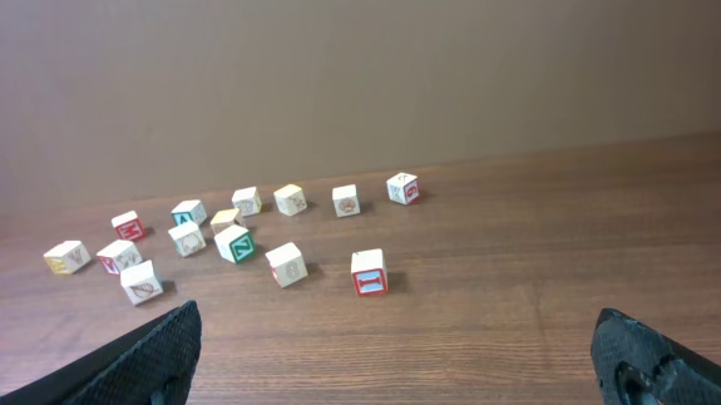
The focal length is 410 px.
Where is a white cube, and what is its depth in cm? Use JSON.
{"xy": [285, 258], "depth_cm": 41.0}
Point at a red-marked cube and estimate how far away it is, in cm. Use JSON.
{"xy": [127, 223], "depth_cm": 55.5}
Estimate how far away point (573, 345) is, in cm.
29.9
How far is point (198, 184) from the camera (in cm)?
68.0
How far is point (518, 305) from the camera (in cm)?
34.3
